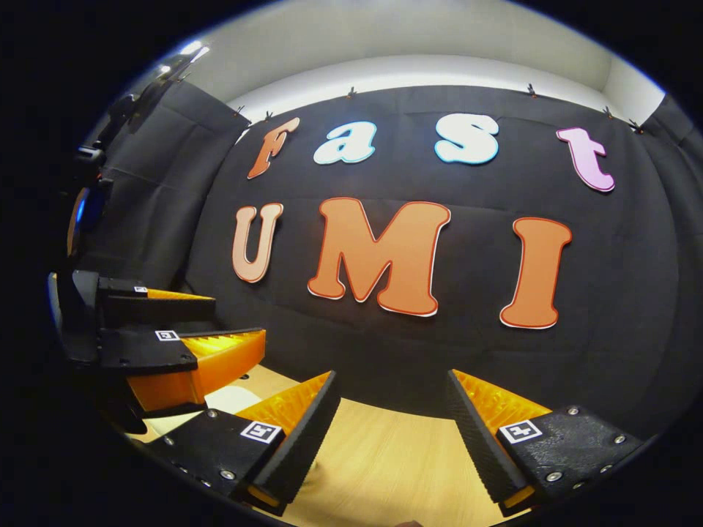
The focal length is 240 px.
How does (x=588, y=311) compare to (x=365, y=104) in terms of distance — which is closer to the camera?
(x=588, y=311)

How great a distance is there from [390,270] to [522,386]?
470mm

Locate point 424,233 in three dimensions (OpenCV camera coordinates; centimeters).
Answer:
(16.4, -8.2, 52.9)

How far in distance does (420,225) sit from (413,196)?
8.9cm

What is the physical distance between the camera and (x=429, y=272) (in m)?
0.51

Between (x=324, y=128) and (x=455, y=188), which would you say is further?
(x=324, y=128)

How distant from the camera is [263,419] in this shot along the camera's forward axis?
3.17 inches

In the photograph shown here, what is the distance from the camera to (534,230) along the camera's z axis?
1.397 feet

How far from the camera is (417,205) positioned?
546mm

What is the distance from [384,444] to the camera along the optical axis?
421 mm

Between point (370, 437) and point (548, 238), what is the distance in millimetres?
700

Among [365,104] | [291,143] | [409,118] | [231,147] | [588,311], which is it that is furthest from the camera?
[231,147]

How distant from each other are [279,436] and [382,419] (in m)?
0.66

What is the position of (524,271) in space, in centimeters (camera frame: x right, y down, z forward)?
(37.5, 1.0, 43.0)

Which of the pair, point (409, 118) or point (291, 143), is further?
point (291, 143)

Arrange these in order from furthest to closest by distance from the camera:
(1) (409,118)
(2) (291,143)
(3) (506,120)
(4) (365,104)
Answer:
(2) (291,143)
(4) (365,104)
(1) (409,118)
(3) (506,120)

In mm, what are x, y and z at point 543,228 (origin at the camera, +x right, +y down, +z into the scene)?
(427, -104, 416)

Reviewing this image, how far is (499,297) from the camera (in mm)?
449

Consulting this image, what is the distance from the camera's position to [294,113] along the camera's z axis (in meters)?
0.85

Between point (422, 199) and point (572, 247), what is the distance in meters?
0.39

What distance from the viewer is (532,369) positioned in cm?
39.7

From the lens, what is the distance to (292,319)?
2.233 ft

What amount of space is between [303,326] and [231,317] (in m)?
0.37
